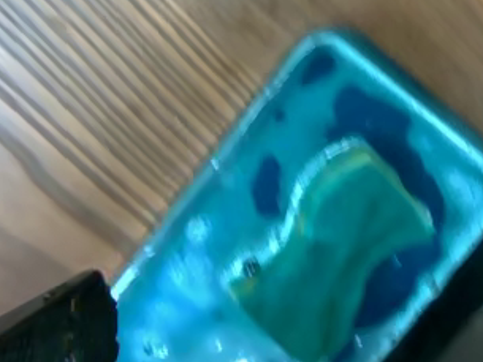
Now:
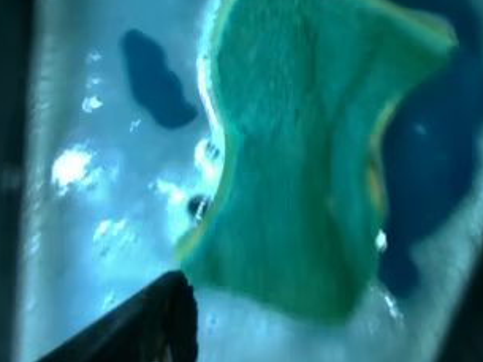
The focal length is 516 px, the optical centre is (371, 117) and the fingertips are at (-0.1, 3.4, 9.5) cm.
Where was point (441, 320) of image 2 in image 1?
out of view
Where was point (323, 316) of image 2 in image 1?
[302, 361]
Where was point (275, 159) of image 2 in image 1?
[327, 259]
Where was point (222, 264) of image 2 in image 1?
[264, 308]
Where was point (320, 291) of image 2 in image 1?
[311, 344]
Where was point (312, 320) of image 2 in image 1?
[296, 361]
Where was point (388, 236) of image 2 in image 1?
[355, 322]
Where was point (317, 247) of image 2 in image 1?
[323, 316]
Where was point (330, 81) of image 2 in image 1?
[371, 229]
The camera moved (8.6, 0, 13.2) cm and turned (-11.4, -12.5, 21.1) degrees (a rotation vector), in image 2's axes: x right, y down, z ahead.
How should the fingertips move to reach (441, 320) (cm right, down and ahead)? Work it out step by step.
Match in image 1: out of view, so can't triangulate
Depth by eye ≈ 22.7 cm
Right of the camera = (x - centre x) · depth / focal length = (441 - 371) · 22.7 / 516 = 3.1 cm
Down from the camera = (y - centre y) · depth / focal length = (320 - 117) · 22.7 / 516 = 8.9 cm
Offset = (right, down, depth) - fingertips = (3.1, 8.9, 22.7) - (-0.1, 3.4, 9.5) = (3.2, 5.5, 13.2) cm
Would the fingertips close on that exact spot? no
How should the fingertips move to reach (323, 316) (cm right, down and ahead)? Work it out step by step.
Match in image 1: (302, 361)
Lens distortion: small
Without the rotation = (302, 361) rotated by (11.4, 12.5, -21.1) degrees = (483, 236)
Parallax in x = 483 - 323 = 160 px
Pixels from centre = 483 - 371 = 112 px
Depth = (focal length · move right - pixels from centre · move ahead) / parallax = (516 · 8.6 - 112 · 13.2) / 160 = (4437.6 - 1478.4) / 160 = 2959.2 / 160 = 18.5 cm
Right of the camera = (x - centre x) · depth / focal length = (323 - 371) · 18.5 / 516 = -1.7 cm
Down from the camera = (y - centre y) · depth / focal length = (316 - 117) · 18.5 / 516 = 7.1 cm
Offset = (right, down, depth) - fingertips = (-1.7, 7.1, 18.5) - (-0.1, 3.4, 9.5) = (-1.6, 3.7, 9.0) cm
Would the fingertips close on that exact spot? no
